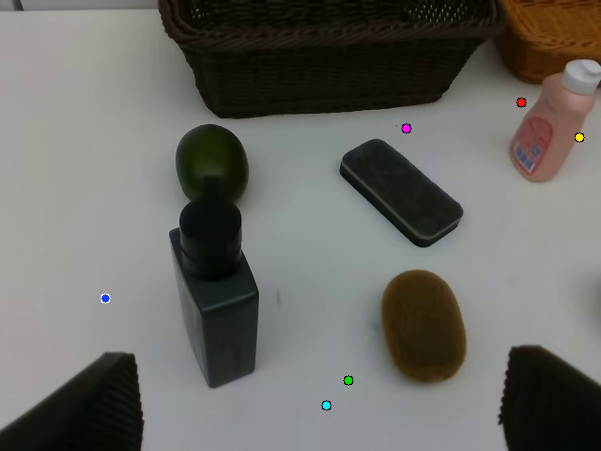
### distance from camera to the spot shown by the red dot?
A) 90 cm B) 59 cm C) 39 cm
B

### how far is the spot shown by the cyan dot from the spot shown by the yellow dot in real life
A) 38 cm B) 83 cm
A

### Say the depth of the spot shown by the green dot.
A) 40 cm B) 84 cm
A

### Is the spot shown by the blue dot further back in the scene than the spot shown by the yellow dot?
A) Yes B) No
B

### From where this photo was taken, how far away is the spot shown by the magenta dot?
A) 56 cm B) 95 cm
A

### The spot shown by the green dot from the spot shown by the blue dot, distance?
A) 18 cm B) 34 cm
A

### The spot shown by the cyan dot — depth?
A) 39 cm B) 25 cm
A

